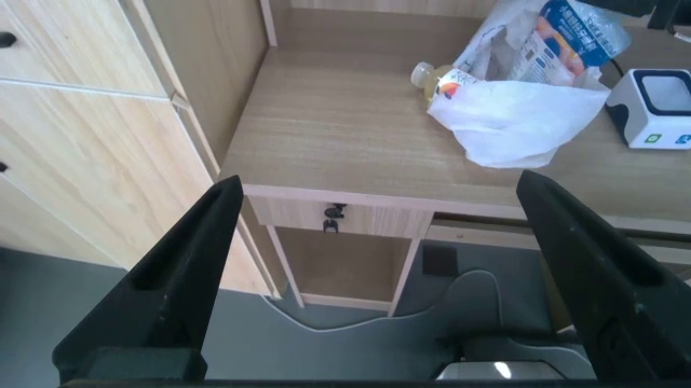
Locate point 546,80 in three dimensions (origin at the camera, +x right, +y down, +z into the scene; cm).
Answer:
(28.3, -16.9, 49.6)

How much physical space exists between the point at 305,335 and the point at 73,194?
2.189ft

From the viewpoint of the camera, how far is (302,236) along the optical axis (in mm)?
965

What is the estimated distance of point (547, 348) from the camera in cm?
100.8

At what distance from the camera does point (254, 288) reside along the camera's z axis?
979 millimetres

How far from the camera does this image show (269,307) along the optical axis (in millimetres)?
1083

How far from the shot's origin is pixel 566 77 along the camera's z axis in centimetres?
47.0

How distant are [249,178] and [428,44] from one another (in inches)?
16.68

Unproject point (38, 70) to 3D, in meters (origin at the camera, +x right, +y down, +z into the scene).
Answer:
(-0.356, -0.155, 0.421)

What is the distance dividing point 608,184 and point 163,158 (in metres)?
0.626

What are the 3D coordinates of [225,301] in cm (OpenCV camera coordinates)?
(-35.8, 30.2, 110.0)

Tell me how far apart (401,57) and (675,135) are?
41.9cm

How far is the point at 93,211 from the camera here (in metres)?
0.726

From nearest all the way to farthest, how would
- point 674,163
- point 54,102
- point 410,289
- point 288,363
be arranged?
point 54,102
point 674,163
point 288,363
point 410,289

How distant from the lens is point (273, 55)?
2.109ft

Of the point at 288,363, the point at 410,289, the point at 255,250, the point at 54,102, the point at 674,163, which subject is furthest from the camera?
the point at 410,289

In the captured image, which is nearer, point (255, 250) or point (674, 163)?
point (674, 163)

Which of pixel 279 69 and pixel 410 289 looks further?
pixel 410 289

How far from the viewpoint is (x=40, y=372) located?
1012 mm

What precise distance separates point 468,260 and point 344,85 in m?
0.790

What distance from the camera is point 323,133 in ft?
1.759

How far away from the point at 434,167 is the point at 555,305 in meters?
0.819

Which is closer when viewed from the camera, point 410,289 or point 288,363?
point 288,363
